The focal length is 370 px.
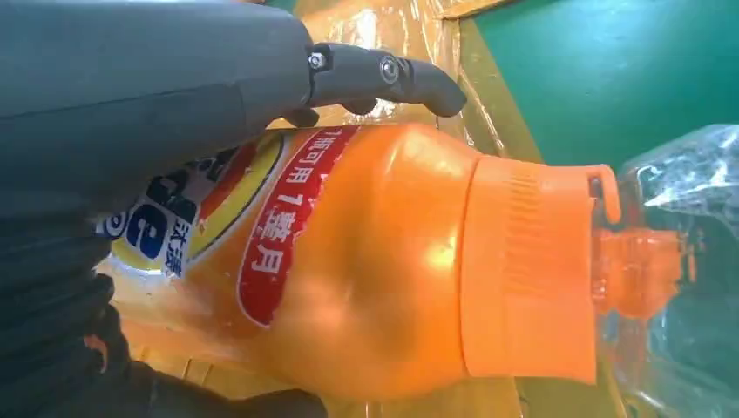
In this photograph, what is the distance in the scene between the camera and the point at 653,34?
15.9 cm

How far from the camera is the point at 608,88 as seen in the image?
0.151 meters

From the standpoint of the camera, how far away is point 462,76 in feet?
0.635

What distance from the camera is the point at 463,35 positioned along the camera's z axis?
0.219 meters

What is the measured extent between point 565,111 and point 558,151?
22mm

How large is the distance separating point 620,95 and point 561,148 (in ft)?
0.110

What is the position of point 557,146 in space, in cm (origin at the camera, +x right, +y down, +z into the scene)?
(7.1, -2.5, 14.5)

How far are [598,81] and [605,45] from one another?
0.98 inches

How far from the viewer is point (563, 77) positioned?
16.4 centimetres

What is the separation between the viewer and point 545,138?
14.9 centimetres

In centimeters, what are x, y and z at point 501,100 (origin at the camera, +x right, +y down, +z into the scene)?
(5.8, -5.1, 17.1)

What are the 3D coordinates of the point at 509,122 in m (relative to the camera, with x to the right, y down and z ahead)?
(0.059, -0.039, 0.162)

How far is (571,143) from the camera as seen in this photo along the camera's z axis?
14.3 cm

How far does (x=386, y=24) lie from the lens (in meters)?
0.254

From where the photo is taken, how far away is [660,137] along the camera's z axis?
13.0 cm
